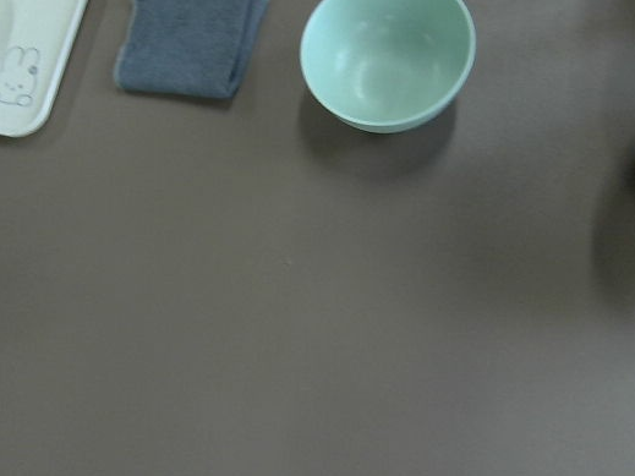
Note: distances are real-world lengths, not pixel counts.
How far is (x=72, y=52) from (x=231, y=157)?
21.6 centimetres

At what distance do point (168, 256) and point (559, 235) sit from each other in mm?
325

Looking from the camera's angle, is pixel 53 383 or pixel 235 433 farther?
pixel 53 383

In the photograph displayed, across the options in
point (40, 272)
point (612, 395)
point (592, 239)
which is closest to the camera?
point (612, 395)

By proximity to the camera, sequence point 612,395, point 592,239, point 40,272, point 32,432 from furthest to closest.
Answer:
point 40,272 > point 32,432 > point 592,239 > point 612,395

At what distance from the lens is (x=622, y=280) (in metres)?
0.423

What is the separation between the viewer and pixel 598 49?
467 mm

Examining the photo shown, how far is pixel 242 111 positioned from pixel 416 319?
243mm

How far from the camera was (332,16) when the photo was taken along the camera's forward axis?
473mm

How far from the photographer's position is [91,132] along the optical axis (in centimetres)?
54.5

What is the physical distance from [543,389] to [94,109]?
47.0cm

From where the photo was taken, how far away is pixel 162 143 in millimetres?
526

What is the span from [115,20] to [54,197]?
190 mm

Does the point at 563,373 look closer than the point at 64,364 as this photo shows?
Yes

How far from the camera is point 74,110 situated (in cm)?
55.5

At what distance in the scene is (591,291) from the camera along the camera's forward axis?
42.5cm

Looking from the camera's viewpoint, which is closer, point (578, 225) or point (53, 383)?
point (578, 225)

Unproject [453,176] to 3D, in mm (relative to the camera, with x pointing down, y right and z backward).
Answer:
(-50, 111, -466)

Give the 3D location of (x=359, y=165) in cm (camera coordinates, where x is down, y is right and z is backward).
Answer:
(-6.2, 3.6, -48.4)

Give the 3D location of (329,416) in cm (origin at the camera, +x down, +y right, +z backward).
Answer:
(14.0, 1.0, -44.1)

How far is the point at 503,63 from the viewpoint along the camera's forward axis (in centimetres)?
48.1

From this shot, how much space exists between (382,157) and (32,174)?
33.8 centimetres

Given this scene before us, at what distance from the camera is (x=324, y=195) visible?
1.589 feet
